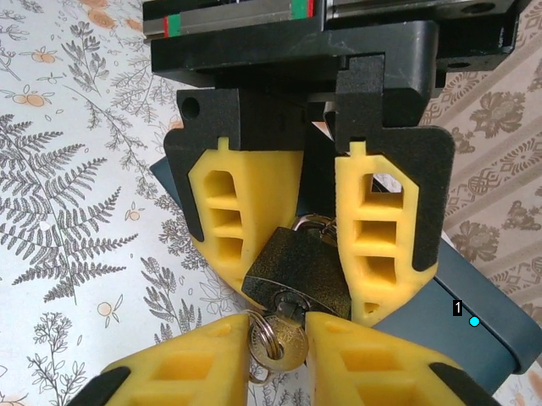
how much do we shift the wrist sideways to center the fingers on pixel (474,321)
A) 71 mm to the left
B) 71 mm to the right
B
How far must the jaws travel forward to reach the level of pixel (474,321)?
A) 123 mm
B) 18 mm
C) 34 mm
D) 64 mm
B
